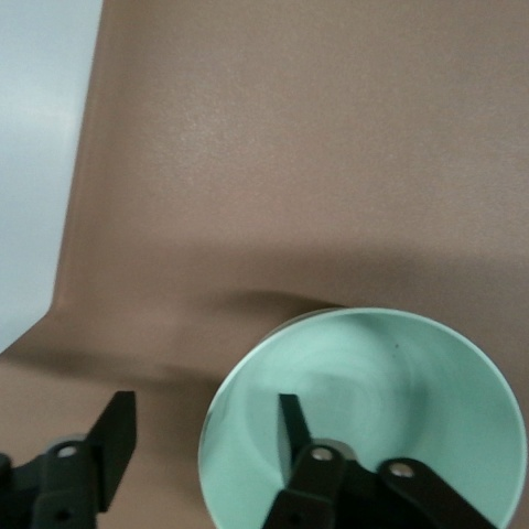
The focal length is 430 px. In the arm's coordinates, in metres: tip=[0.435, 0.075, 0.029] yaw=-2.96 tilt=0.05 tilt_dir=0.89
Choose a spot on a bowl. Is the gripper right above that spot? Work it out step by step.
Bowl: at (373, 419)
Going straight down, the gripper lands at: (205, 430)
Gap right in the picture ≈ 0.075 m
Gap up in the picture ≈ -0.014 m (measured parallel to the ground, though from here the point appears above the landing spot)
Picture right, in the arm's axes = (cos(yaw), sin(yaw)) = (cos(-2.96), sin(-2.96)) = (-0.984, -0.181)
Picture up, in the arm's axes = (-sin(yaw), cos(yaw)) = (0.181, -0.984)
Move = gap right × picture right + gap up × picture up = 0.075 × (-0.984, -0.181) + (-0.014) × (0.181, -0.984) = (-0.076, 0.000) m
New position = tip + move = (0.435, 0.075) + (-0.076, 0.000) = (0.359, 0.075) m
Length of the move = √((-0.076)² + 0.000²) = 0.076 m
Lined up (within 0.02 m)? 0.076 ≥ 0.02, so no
